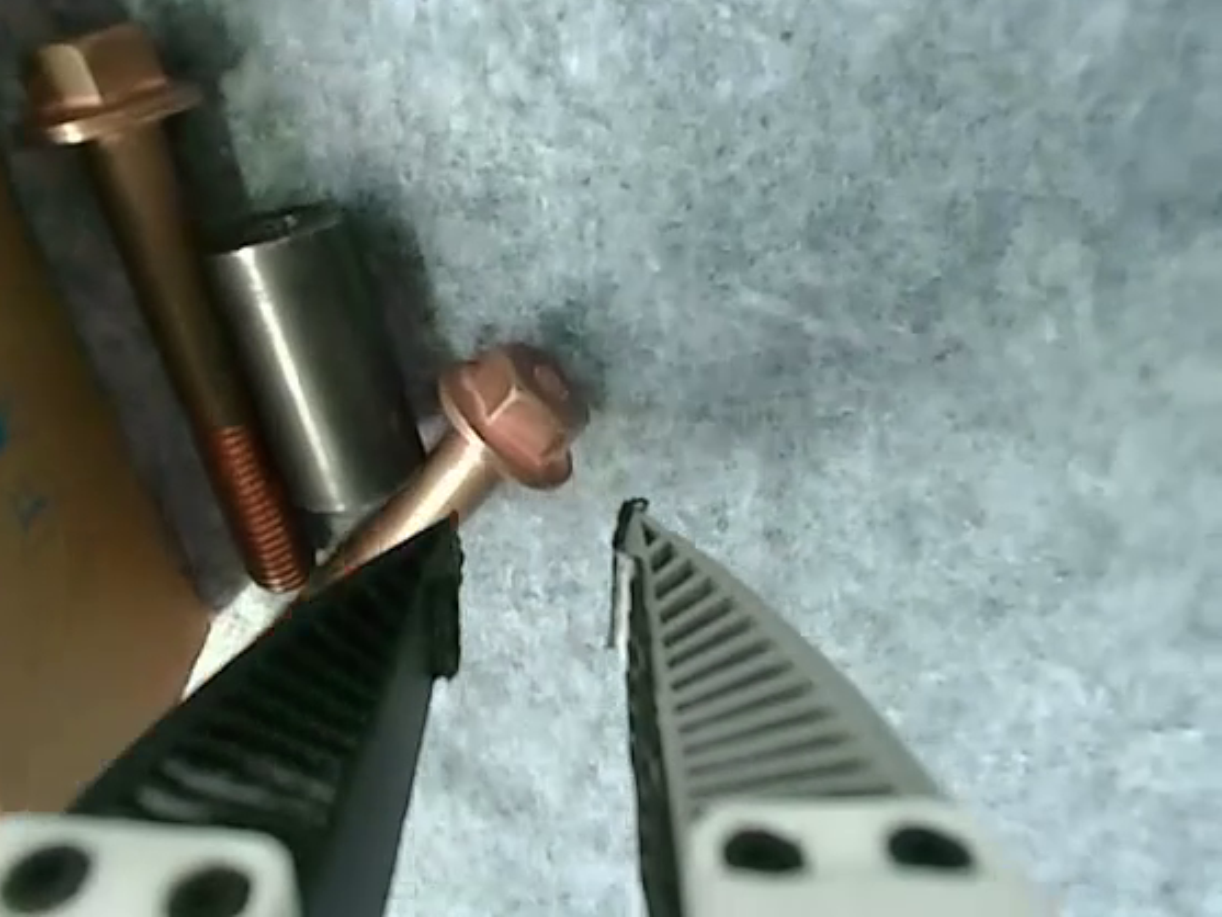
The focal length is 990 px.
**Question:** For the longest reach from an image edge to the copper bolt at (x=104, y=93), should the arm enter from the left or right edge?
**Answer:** right

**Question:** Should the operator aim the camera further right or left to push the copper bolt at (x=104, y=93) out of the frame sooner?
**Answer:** right

